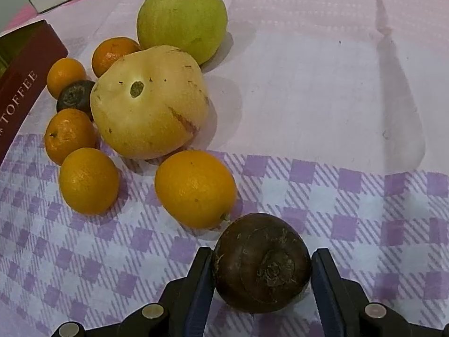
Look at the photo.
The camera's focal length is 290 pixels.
Sorting the image centre and the pale yellow melon-like fruit at [149, 100] by x ascending, which comes first, the object or the centre?
1. the centre
2. the object
Answer: 2.
If the green pomelo at [182, 20] and the small dark fruit at [76, 94] swapped places, on which side of the small dark fruit at [76, 94] would the green pomelo at [182, 20] then be in the image, right or left?
1. left
2. right
Answer: 1.
If a detector's box for the green pomelo at [182, 20] landed squarely on the small dark fruit at [76, 94], is the box displaced to the left or right of where it belongs?
1. right
2. left
Answer: 2.
If this photo were flipped upside down, would the green pomelo at [182, 20] appear below the pale yellow melon-like fruit at [149, 100]?
1. no
2. yes
Answer: 2.
If a laser pointer's dot moved from the dark brown round fruit at [262, 262] to the pale yellow melon-like fruit at [149, 100] on a screen displaying this picture, would it travel right or left?
1. right
2. left
Answer: 2.
